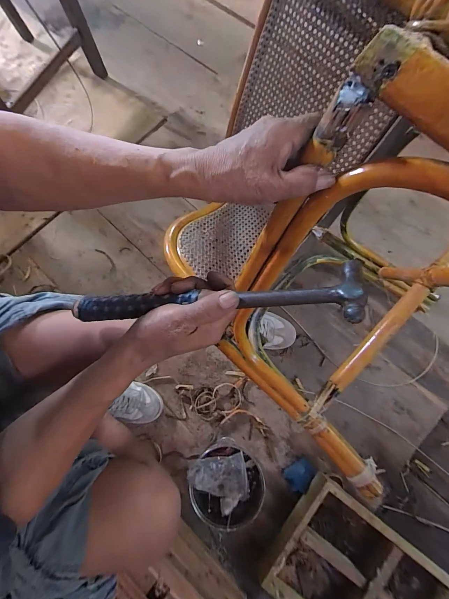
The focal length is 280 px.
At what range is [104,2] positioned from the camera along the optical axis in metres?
1.151

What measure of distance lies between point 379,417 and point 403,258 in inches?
17.52

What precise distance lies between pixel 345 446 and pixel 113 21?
5.349 ft

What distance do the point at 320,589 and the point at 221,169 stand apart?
2.849 ft

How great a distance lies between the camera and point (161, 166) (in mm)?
244

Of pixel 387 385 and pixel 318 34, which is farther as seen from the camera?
pixel 387 385

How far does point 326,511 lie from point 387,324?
0.497m

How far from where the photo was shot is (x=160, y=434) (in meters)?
0.723

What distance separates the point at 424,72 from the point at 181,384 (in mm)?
726

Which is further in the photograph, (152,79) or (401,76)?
(152,79)

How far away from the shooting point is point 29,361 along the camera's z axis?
1.135 ft

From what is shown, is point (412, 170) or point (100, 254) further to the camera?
point (100, 254)

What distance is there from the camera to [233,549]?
2.147ft

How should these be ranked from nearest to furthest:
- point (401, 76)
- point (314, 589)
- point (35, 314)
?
point (401, 76)
point (35, 314)
point (314, 589)

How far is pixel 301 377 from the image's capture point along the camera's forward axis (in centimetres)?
73.8

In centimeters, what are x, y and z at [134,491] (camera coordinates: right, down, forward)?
(-12.9, 27.7, 40.1)

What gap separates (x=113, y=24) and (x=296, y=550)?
183.1 centimetres

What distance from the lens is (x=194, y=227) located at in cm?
70.2

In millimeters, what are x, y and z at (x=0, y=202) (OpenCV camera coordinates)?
(-210, -91, 262)

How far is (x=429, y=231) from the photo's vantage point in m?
0.807

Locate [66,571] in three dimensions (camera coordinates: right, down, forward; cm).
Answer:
(-19.0, 32.6, 33.4)

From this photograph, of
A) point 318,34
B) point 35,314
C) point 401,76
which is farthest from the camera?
point 318,34

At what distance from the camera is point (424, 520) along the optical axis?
26.29 inches
